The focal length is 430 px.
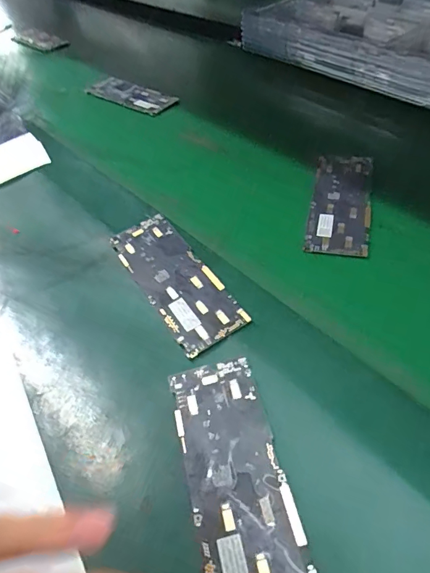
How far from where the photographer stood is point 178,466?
0.206 m

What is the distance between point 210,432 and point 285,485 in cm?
4.3

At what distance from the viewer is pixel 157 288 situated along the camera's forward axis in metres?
0.281

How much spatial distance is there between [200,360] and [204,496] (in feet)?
0.238

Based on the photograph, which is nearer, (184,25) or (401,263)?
(401,263)

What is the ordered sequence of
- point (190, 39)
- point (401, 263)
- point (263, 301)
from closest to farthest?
point (263, 301)
point (401, 263)
point (190, 39)

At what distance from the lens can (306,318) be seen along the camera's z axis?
0.255m

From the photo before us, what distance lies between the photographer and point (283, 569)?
0.173m

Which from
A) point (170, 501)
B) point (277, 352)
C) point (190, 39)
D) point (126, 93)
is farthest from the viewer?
point (190, 39)

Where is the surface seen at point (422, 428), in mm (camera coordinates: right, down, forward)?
(97, 67, 199)

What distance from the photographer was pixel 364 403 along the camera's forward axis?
210mm

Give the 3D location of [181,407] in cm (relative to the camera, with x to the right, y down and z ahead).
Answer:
(-1.8, 6.4, 22.6)

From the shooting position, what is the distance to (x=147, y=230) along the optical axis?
1.049 feet

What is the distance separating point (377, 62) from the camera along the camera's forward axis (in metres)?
0.447

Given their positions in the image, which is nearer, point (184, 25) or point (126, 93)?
point (126, 93)

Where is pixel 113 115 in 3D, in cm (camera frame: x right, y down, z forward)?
(-11.7, -19.8, 49.1)

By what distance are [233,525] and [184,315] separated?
12.0 centimetres

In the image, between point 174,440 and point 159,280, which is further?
point 159,280

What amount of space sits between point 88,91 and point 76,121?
0.056 metres

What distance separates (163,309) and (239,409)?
83mm

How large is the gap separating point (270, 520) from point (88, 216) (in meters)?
0.260

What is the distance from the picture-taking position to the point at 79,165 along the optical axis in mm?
400

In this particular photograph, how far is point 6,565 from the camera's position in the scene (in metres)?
0.132
